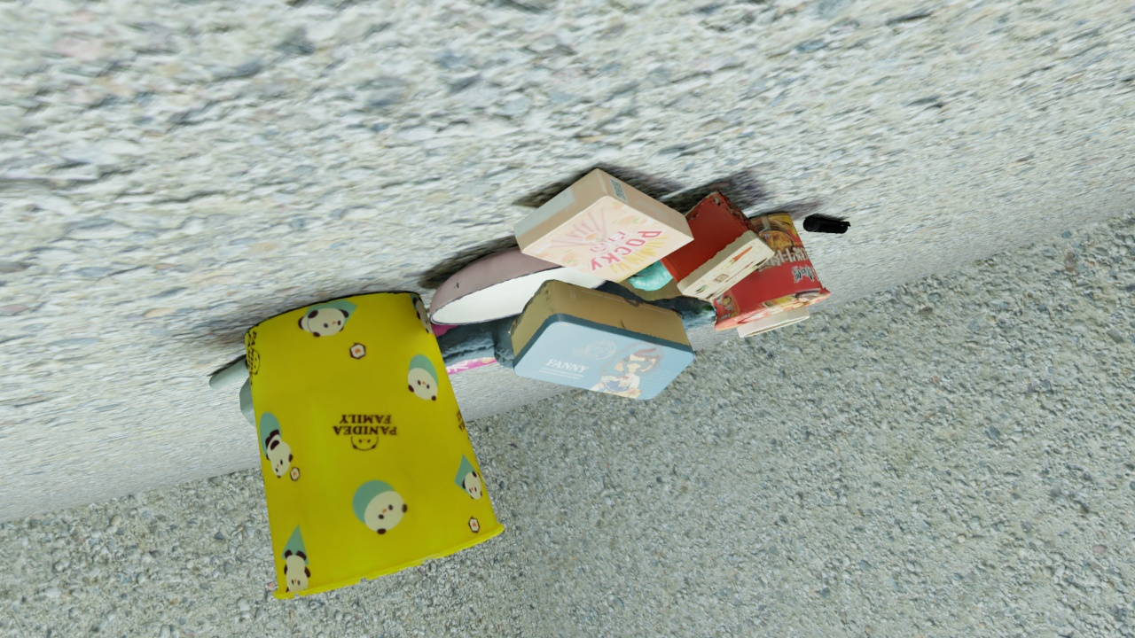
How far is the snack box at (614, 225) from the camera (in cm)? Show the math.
Opposite edges: (515, 226), (692, 240)
Actual size parallel to the image plane ≈ 14.6 cm
Apparent size = √((692 − 515)² + (240 − 226)²) = 178 px
Focal length ≈ 810 px
Distance = focal length × actual size ÷ apparent size = 810 × 14.6 ÷ 178 = 66.4 cm
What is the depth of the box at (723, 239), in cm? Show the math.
Opposite edges: (673, 279), (748, 220)
Actual size parallel to the image plane ≈ 9.4 cm
Apparent size = √((748 − 673)² + (279 − 220)²) = 95 px
Distance = focal length × actual size ÷ apparent size = 810 × 9.4 ÷ 95 = 80.1 cm
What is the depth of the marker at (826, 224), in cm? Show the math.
Opposite edges: (803, 222), (849, 227)
Actual size parallel to the image plane ≈ 6.1 cm
Apparent size = √((849 − 803)² + (227 − 222)²) = 46 px
Distance = focal length × actual size ÷ apparent size = 810 × 6.1 ÷ 46 = 107.4 cm
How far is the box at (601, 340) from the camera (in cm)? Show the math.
Opposite edges: (513, 322), (689, 364)
Actual size parallel to the image plane ≈ 17.3 cm
Apparent size = √((689 − 513)² + (364 − 322)²) = 181 px
Distance = focal length × actual size ÷ apparent size = 810 × 17.3 ÷ 181 = 77.4 cm
